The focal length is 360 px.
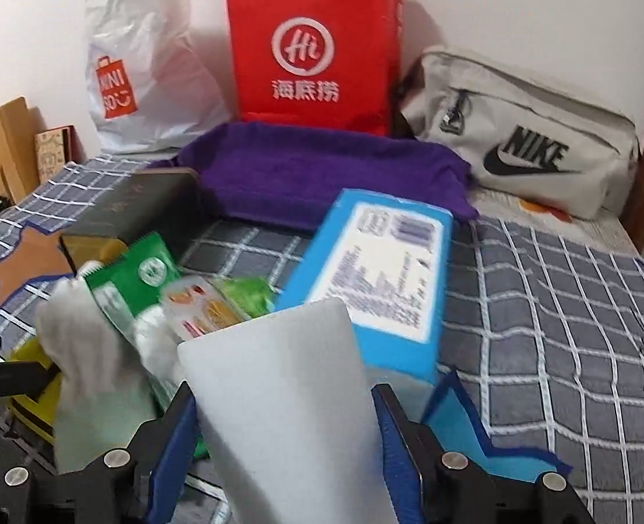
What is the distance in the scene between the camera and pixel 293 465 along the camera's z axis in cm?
8.3

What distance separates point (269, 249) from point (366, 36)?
1.016ft

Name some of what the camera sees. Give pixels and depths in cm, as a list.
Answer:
- white sponge block (291,427): 8.5 cm
- white shopping bag (146,62): 39.3 cm
- grey waist bag (528,143): 38.3 cm
- red paper bag (314,56): 42.4 cm
- purple towel (326,178): 41.9 cm
- green packet (135,282): 18.7 cm

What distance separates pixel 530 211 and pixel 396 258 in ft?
1.019

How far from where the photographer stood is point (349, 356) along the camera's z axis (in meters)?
0.099

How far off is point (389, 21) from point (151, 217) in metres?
0.379

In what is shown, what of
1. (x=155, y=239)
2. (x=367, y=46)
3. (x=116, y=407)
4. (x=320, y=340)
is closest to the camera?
(x=320, y=340)

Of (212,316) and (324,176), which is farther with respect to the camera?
(324,176)

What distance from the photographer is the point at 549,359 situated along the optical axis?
0.207 m

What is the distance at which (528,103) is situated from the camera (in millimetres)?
372

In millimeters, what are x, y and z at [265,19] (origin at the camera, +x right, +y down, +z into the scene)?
(-68, -338, 407)

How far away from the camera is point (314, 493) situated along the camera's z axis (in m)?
0.080

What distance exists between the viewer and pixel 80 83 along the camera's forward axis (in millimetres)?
636

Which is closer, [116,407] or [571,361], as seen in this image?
[116,407]

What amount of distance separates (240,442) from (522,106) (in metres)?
0.473

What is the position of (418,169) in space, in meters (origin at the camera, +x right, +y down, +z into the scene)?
(0.121, -0.117, 0.426)

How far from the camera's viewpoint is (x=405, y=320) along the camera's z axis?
0.570 ft

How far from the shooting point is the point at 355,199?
0.266m
